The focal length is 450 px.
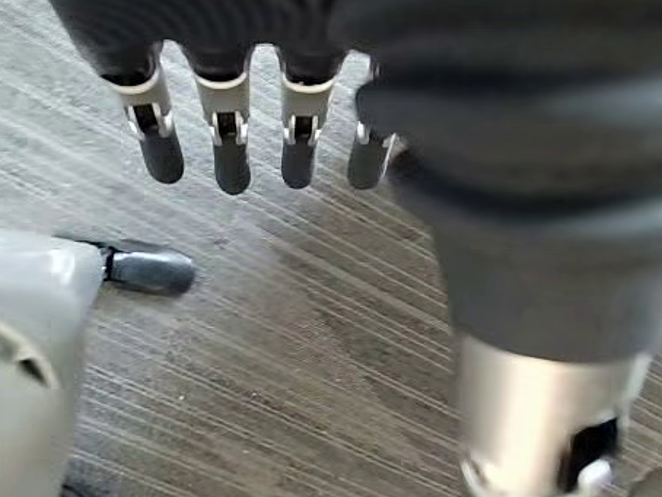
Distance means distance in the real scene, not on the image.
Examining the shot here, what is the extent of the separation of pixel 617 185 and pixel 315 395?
1.986ft

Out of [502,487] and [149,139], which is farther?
[149,139]

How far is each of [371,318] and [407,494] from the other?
26.2cm

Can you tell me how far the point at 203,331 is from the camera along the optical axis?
58.2 cm

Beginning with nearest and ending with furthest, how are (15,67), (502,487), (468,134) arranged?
1. (468,134)
2. (502,487)
3. (15,67)

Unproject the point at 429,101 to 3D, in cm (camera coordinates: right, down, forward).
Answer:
(1.1, -1.7, 5.5)

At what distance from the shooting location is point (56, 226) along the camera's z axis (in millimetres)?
535

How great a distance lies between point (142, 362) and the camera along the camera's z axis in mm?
566

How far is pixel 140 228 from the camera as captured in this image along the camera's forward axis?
0.559 meters

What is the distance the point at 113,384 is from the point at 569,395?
1.982ft

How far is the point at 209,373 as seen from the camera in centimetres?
58.5

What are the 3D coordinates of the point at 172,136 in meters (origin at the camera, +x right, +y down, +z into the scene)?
(-0.064, -0.045, 0.182)

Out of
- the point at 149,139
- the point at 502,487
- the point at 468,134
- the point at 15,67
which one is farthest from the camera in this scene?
the point at 15,67

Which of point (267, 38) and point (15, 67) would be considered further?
point (15, 67)

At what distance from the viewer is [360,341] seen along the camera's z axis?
626 mm

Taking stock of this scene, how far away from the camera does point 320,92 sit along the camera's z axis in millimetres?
131

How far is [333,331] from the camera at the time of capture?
0.618 metres

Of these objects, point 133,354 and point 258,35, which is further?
point 133,354

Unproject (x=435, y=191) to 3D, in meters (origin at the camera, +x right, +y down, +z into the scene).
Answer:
(0.014, -0.007, 0.062)

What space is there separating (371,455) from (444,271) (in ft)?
2.079

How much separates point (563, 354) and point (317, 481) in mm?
637

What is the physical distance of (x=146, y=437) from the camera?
57.0cm

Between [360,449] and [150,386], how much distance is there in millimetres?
300
